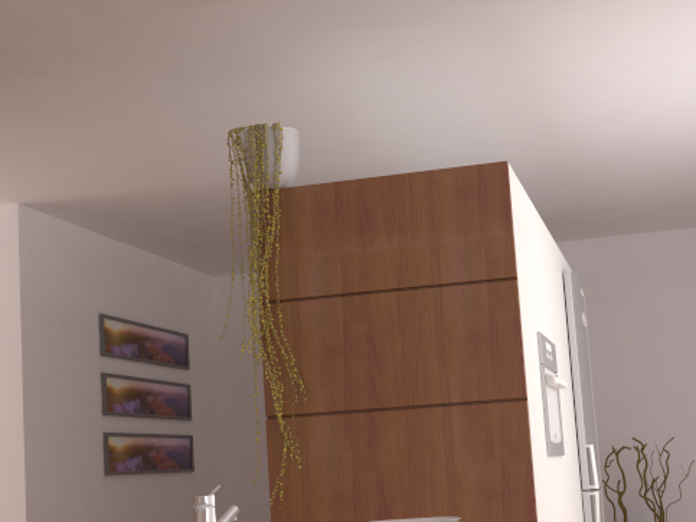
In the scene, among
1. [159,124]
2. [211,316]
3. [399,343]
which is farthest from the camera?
[211,316]

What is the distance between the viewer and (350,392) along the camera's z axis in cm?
434

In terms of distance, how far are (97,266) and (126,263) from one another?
1.41 ft

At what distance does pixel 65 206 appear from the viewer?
22.5ft

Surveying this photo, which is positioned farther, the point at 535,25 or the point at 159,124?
the point at 159,124

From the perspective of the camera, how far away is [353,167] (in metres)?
6.41

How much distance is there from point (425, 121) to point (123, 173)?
61.2 inches

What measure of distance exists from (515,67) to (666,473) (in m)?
4.47

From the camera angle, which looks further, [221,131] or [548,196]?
[548,196]

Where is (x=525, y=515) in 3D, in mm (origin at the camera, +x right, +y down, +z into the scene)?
(573, 823, 4134)

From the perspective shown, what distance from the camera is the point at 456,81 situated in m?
5.08

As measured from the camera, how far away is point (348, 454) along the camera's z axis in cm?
431

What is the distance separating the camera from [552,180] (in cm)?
700

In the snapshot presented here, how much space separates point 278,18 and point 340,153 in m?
1.88

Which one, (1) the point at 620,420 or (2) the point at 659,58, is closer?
(2) the point at 659,58

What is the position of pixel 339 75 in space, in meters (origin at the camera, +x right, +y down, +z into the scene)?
(-0.03, -0.71, 4.91)

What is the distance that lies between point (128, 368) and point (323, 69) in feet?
11.7

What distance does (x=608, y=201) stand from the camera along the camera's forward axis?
7.65 m

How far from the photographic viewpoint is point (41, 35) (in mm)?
4255

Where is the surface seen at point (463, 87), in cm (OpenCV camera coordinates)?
(46, -70, 517)

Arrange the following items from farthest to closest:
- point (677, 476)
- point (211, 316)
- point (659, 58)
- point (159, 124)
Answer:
point (211, 316)
point (677, 476)
point (159, 124)
point (659, 58)

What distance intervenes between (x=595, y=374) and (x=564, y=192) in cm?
191

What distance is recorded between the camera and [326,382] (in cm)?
436
